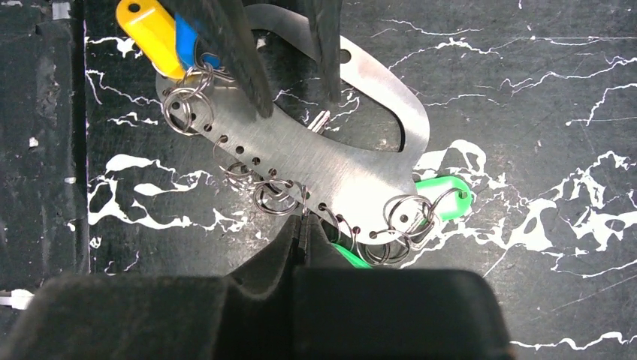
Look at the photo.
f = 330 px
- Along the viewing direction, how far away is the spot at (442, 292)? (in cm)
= 3.2
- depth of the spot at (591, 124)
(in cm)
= 16.5
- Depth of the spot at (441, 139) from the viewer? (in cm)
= 16.9
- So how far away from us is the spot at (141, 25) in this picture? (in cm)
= 15.8
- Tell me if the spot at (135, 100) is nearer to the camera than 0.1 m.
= nope
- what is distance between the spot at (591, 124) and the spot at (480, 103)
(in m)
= 0.058
